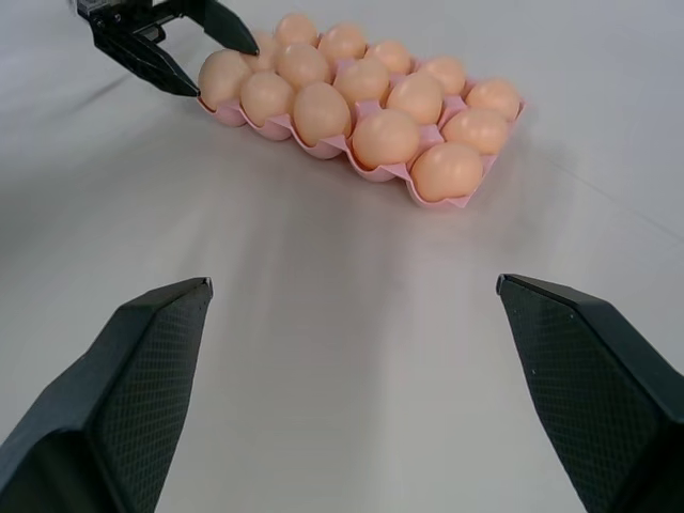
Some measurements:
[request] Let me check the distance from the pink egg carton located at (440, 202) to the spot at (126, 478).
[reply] 22 cm
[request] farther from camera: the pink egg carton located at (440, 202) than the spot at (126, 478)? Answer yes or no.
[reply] yes
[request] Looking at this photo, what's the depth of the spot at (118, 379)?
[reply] 6 cm
